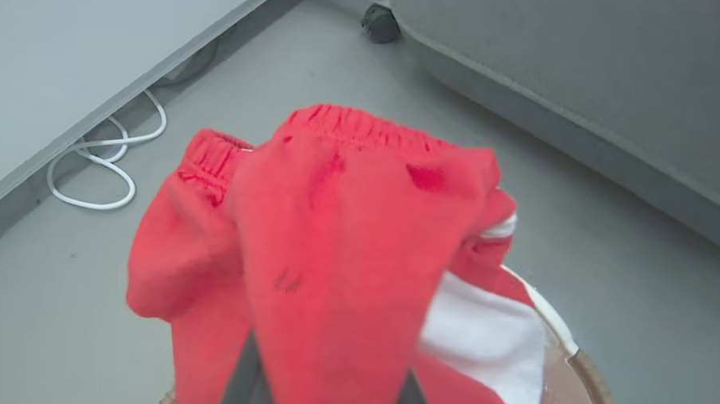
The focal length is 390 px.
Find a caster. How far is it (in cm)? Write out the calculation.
Position in the image: (380, 24)
Endpoints: (371, 6), (387, 43)
Size in pixels = sqrt((387 - 371)**2 + (43 - 6)**2) = 40 px
Actual size ~ 6.0 cm
Distance from the camera = focal length * actual size / size in pixels = 390 * 6.0 / 40 = 58.5 cm
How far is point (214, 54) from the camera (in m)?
0.64
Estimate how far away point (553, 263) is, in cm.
42.4
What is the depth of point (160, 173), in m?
0.54
